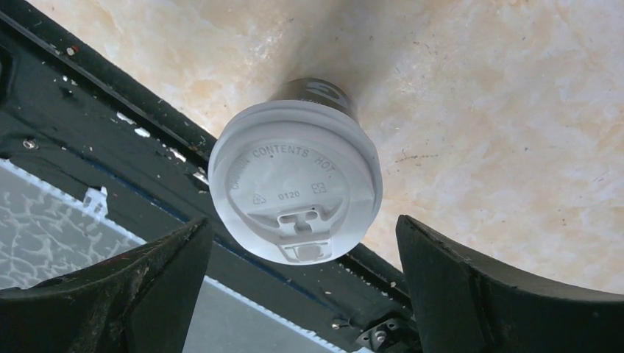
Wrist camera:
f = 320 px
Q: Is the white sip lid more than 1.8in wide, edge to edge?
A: Yes.
